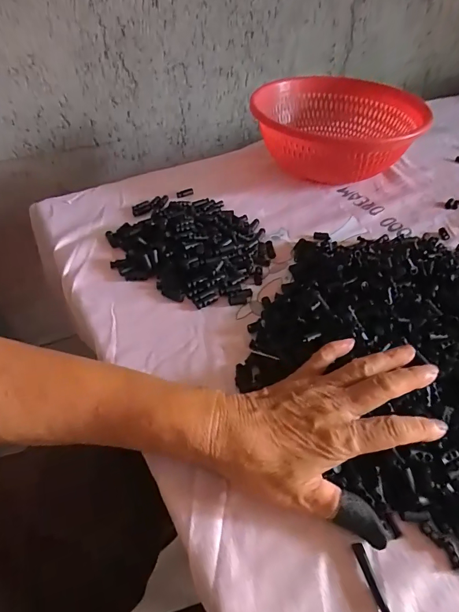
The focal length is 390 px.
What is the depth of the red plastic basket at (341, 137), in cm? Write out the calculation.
Edge pixels: (251, 112), (432, 112)
Real size ~ 28.5 cm
Size in the image = 432 - 251 = 181 px
Distance = focal length * real size / size in the image = 390 * 28.5 / 181 = 61.4 cm
